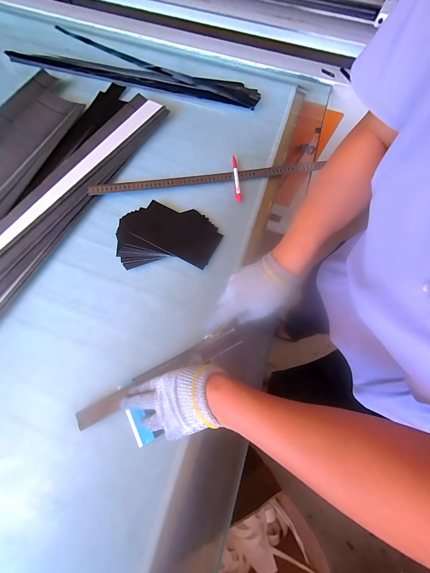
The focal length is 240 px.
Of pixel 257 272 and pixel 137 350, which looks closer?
pixel 257 272

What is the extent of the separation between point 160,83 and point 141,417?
2.837 feet

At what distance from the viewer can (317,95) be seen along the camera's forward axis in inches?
30.35

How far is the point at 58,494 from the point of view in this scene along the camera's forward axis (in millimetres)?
368

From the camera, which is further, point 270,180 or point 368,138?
point 270,180

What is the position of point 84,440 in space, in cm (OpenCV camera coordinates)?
(-21.4, 24.7, 39.3)

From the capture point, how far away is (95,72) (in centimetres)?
67.8

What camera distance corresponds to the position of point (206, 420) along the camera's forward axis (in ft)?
1.048

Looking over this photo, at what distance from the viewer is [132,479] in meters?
0.376

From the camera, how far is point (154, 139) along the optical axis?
1.950 feet

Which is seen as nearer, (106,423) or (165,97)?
(106,423)

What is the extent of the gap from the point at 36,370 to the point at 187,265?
0.330m

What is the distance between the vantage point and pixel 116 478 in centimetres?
37.8

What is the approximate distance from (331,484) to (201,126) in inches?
29.41

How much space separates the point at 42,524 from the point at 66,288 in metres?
0.363

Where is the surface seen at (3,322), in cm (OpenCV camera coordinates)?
(-39.6, 6.5, 42.4)

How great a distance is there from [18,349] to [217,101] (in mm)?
770

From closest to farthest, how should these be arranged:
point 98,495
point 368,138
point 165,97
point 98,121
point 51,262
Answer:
point 368,138, point 98,495, point 51,262, point 98,121, point 165,97

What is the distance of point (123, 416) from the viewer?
0.405 meters

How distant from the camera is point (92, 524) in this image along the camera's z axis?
0.356 m

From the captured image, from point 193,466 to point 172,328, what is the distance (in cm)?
21.1

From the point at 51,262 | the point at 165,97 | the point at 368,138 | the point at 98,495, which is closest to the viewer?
the point at 368,138

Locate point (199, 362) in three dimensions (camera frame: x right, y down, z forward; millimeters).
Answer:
(-30, 128, 426)
